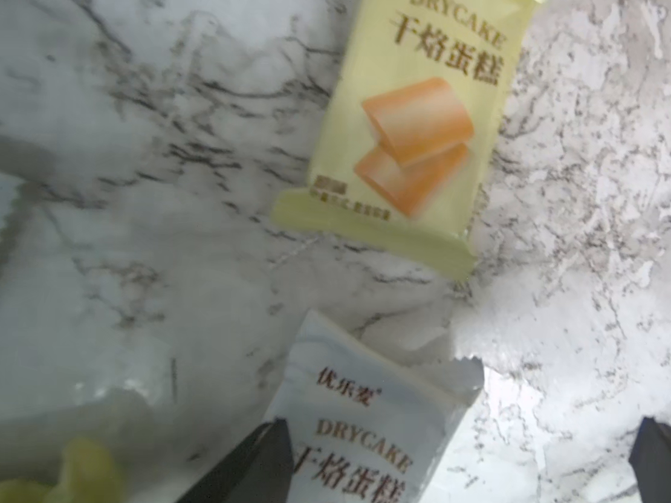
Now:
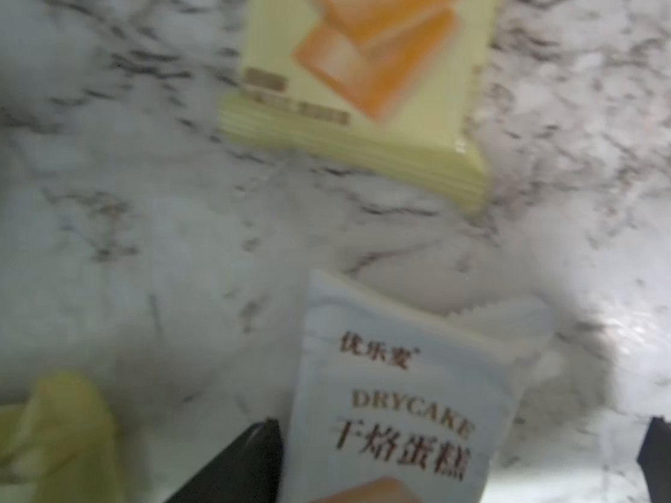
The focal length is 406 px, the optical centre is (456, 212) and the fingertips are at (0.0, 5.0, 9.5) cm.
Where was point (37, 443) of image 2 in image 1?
out of view
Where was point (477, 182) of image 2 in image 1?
[466, 260]
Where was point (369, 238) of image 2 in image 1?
[376, 302]
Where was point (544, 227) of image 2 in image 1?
[504, 291]
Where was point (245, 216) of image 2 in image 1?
[273, 284]
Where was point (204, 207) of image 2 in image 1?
[236, 276]
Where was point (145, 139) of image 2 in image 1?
[189, 217]
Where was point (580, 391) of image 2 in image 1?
[524, 416]
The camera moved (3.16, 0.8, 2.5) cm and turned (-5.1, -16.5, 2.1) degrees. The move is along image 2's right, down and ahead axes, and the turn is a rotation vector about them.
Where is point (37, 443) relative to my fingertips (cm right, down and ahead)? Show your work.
Match in image 1: out of view, so can't triangulate
Estimated depth ≈ 7.6 cm
Right of the camera ≈ -7.9 cm
Down from the camera ≈ 4.0 cm
Offset = (right, down, depth) − fingertips = (-7.9, 4.0, 7.6) − (0.0, 5.0, 9.5) = (-7.9, -1.0, -1.9) cm
Is that point where the fingertips would close? no
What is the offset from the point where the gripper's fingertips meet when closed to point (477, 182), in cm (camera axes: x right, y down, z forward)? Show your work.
Match in image 1: (466, 260)
Lens distortion: small
With the camera's turn undone = (466, 260) rotated by (5.1, 16.5, -2.1) degrees = (588, 222)
Disparity in x = 588 − 477 = 111 px
Pixels from centre = 588 − 456 = 132 px
Depth = (focal length × move right − pixels from centre × move ahead) ÷ disparity = (406 × 3.16 − 132 × 2.5) ÷ 111 = (1282.96 − 330) ÷ 111 = 952.96 ÷ 111 = 8.6 cm
Right of the camera = (x − centre x) × depth ÷ focal length = (477 − 456) × 8.6 ÷ 406 = 0.4 cm
Down from the camera = (y − centre y) × depth ÷ focal length = (182 − 212) × 8.6 ÷ 406 = -0.6 cm
Offset = (right, down, depth) − fingertips = (0.4, -0.6, 8.6) − (0.0, 5.0, 9.5) = (0.4, -5.6, -0.9) cm
Is that point where the fingertips would close? no
